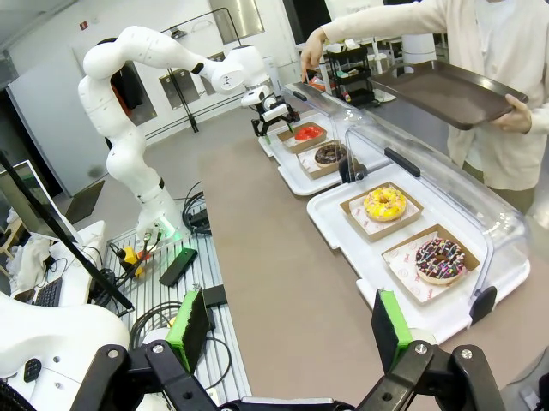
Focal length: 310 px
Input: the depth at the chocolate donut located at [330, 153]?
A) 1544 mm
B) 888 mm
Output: B
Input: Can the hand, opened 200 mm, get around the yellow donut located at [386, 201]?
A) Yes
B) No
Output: A
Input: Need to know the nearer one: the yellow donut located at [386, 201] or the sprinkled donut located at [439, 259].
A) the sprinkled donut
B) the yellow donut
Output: A
